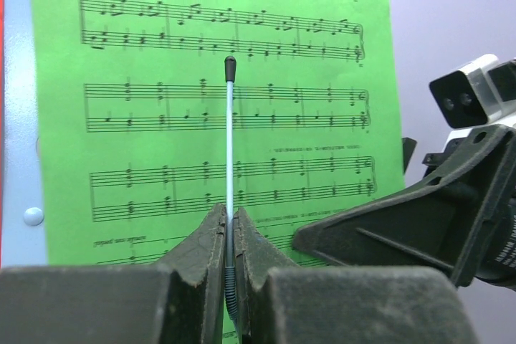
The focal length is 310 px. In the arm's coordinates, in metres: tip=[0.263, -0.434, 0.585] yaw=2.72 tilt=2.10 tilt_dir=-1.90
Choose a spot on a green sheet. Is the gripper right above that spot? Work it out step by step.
Green sheet: at (131, 54)
Spot straight below the gripper: (229, 211)
Error right in the image ≈ -0.058 m
Error up in the image ≈ 0.028 m
Image right, in the arm's axes = (cos(yaw), sin(yaw)) = (cos(2.72), sin(2.72)) = (-0.912, 0.409)
Image up, in the arm's axes = (-sin(yaw), cos(yaw)) = (-0.409, -0.912)
Move = error right × image right + error up × image up = -0.058 × (-0.912, 0.409) + 0.028 × (-0.409, -0.912) = (0.041, -0.049) m
New position = tip + move = (0.263, -0.434) + (0.041, -0.049) = (0.304, -0.483) m
Distance to move = √(0.041² + (-0.049)²) = 0.064 m
Lined up (within 0.02 m)? 0.064 ≥ 0.02, so no
